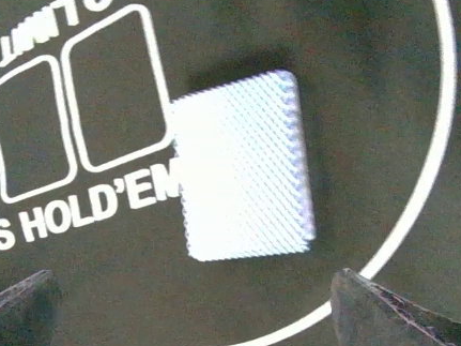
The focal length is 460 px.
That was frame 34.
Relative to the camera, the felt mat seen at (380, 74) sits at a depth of 22.3 centimeters.
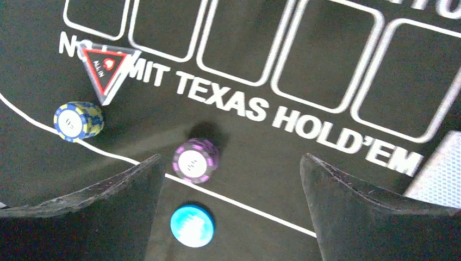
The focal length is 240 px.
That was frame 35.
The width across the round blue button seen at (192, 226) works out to 5.3 centimeters.
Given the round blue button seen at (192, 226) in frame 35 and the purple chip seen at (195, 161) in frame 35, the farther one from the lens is the round blue button.
